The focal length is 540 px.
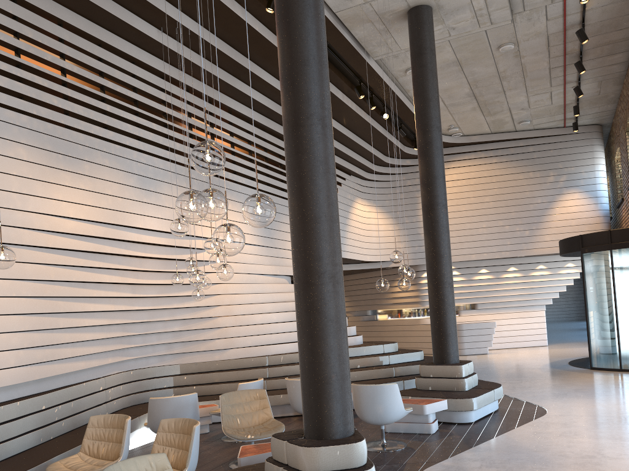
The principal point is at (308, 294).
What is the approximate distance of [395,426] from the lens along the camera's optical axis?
22.6 feet

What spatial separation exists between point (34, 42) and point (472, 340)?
1286cm

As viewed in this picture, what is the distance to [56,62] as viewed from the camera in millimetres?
6276

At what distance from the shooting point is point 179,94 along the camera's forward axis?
831 cm

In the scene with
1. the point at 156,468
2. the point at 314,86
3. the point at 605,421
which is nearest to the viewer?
the point at 156,468

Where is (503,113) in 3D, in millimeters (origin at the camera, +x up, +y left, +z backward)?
(4477, -4823, -13384)

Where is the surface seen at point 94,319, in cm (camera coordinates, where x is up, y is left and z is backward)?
(-33, 271, -689)

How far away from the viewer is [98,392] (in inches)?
285

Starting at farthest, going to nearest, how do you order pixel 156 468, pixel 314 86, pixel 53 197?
pixel 53 197 > pixel 314 86 > pixel 156 468

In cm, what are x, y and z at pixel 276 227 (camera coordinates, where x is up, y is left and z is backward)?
(131, 62, -1068)

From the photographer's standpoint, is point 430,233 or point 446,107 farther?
point 446,107

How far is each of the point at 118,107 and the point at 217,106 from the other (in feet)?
7.89

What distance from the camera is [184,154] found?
831 centimetres

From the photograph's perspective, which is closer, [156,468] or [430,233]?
[156,468]

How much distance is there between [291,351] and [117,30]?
5.45 metres

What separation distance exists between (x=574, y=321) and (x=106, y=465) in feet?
95.3

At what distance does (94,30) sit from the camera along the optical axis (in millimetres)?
6762

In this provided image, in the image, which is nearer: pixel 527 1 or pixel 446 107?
pixel 527 1

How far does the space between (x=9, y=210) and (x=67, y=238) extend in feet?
2.54

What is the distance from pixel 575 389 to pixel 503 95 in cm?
689

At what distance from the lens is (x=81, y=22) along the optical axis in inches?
259

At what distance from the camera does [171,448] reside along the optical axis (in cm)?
473

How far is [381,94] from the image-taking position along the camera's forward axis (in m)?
11.2
